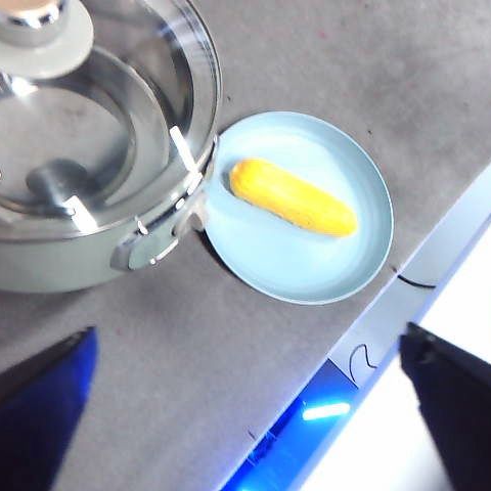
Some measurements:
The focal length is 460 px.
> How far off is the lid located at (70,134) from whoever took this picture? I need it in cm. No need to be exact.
38 cm
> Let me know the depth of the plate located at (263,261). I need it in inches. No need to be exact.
17 in
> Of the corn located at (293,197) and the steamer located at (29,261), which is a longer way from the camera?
the corn
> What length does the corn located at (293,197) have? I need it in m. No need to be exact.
0.13 m
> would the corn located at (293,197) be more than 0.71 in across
yes
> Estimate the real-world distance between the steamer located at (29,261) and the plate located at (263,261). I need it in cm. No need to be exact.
21 cm
